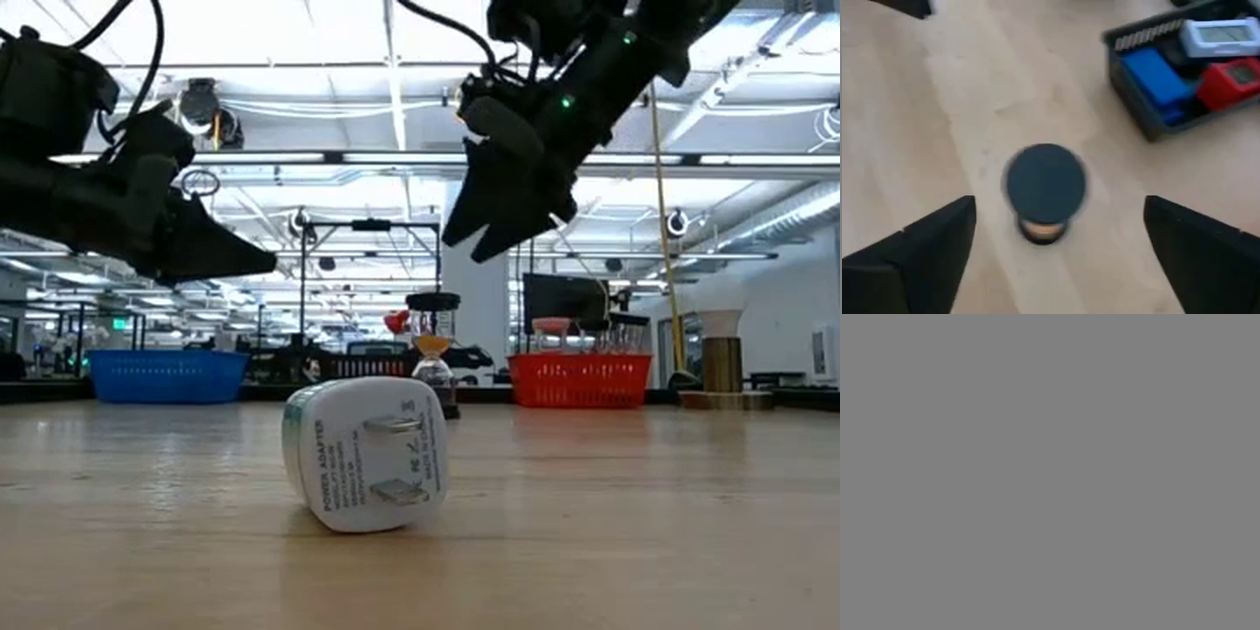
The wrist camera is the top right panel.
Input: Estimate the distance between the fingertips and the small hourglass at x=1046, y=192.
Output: The fingertips are 1.5in from the small hourglass at x=1046, y=192.
